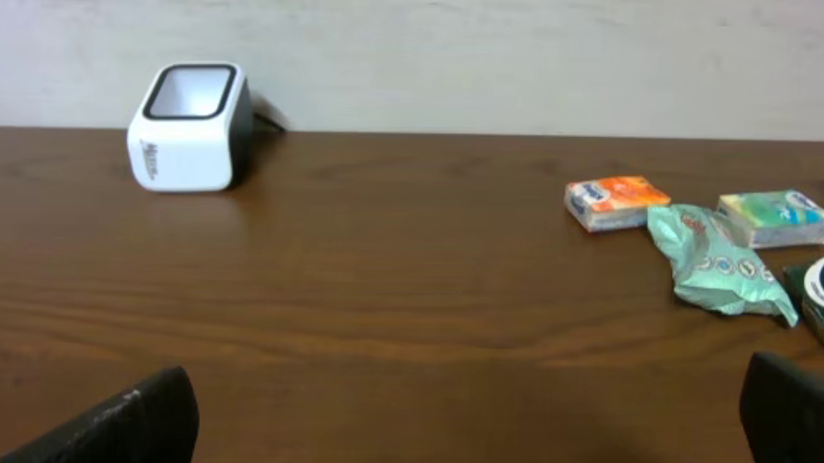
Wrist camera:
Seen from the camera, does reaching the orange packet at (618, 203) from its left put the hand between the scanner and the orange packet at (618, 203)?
yes

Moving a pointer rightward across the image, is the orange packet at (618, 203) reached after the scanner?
yes

